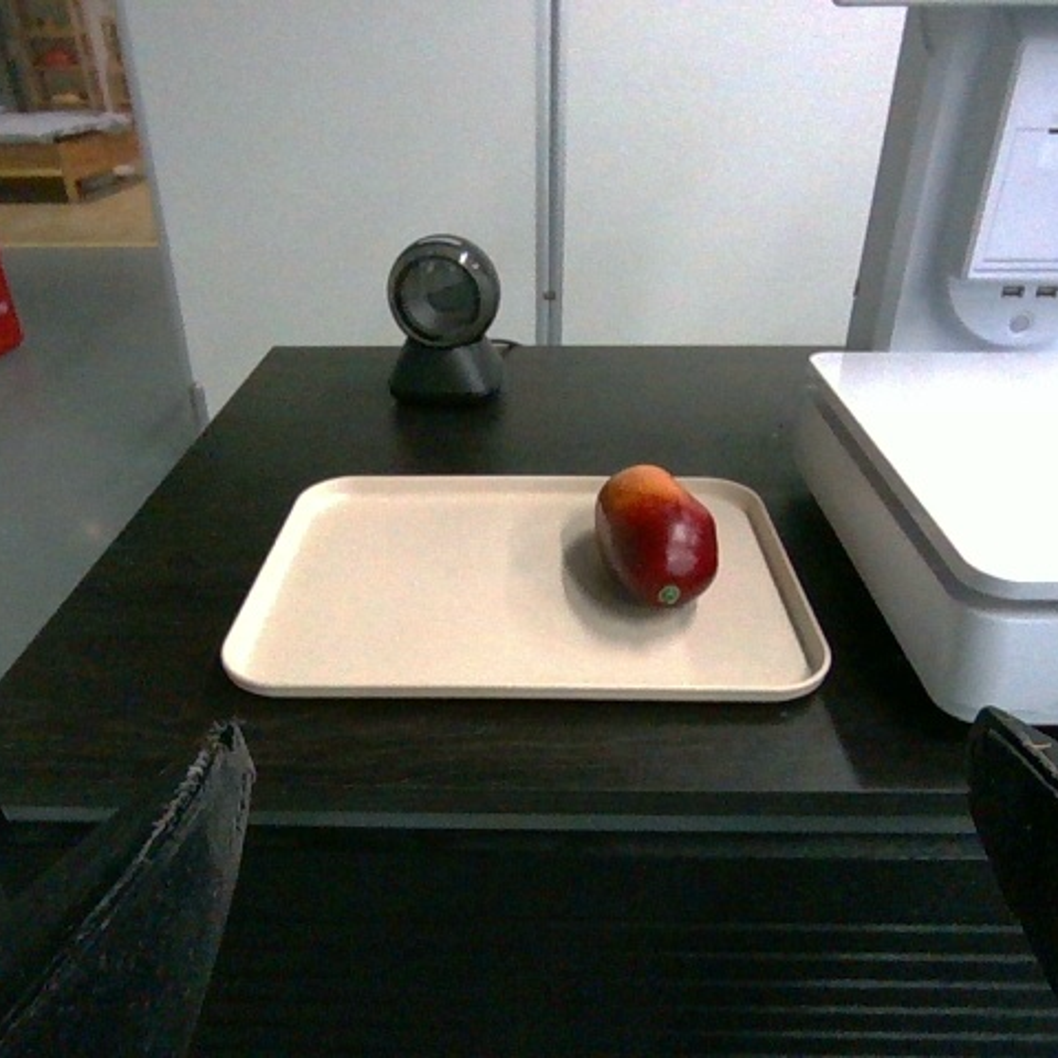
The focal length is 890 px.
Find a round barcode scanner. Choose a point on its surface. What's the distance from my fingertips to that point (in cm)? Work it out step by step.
Where the fingertips would meet: at (604, 749), depth ~ 10.0 cm
Round barcode scanner: at (444, 281), depth ~ 71.6 cm
Forward = object depth - fingertip depth = 71.6 - 10.0 = 61.6 cm
Right of the fingertips ~ -7.6 cm
Down from the fingertips ~ -23.9 cm
Total distance = sqrt(forward**2 + right**2 + down**2) = sqrt(61.6**2 + (-7.6)**2 + (-23.9)**2) = 66.5 cm
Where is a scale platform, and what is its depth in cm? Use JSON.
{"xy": [1012, 618], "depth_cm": 36.3}
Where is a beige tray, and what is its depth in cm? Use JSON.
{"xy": [400, 585], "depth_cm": 51.4}
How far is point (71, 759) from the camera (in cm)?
39.9
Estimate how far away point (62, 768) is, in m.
0.394
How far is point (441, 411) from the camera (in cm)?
74.3
